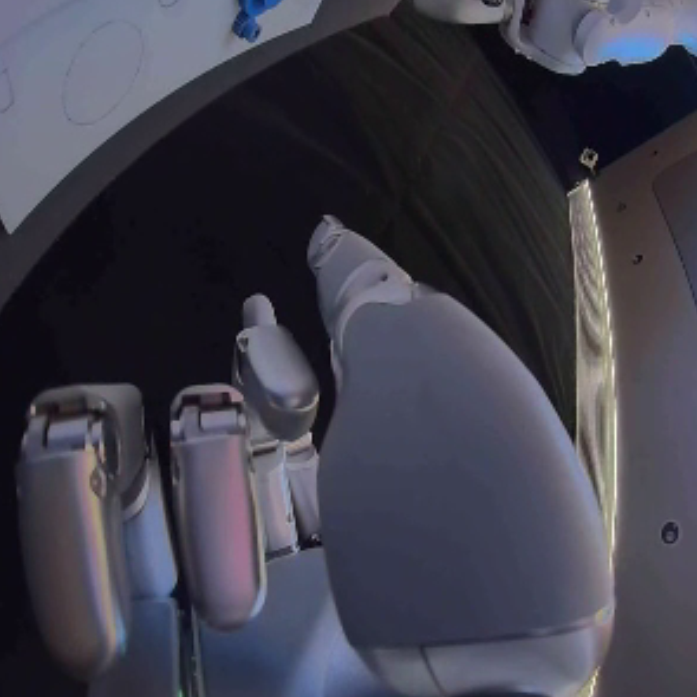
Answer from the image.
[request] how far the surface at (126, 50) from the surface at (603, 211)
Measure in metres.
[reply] about 3.11 m
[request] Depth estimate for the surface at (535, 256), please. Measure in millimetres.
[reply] about 1689 mm
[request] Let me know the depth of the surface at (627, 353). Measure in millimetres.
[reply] about 1374 mm
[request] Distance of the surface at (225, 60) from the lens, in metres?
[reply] about 0.25 m
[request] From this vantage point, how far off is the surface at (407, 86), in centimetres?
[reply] about 127 cm
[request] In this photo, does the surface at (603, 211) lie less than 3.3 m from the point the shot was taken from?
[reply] yes
